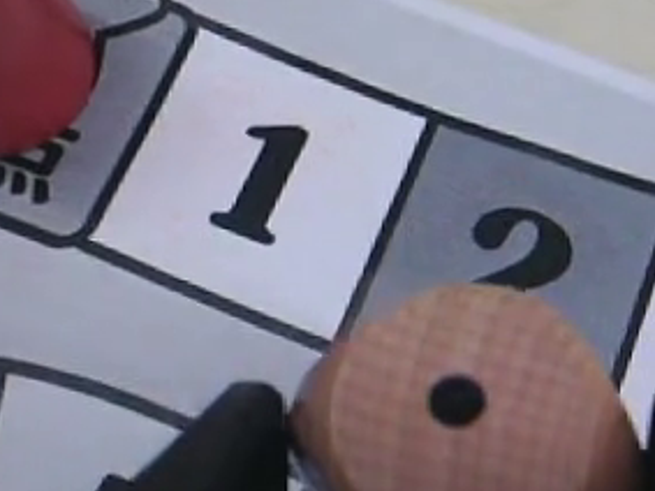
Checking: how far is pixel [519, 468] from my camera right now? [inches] 4.4 inches
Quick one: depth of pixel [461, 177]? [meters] 0.201 meters
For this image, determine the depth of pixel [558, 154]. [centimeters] 20.1 centimeters
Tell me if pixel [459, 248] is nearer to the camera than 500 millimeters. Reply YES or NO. YES
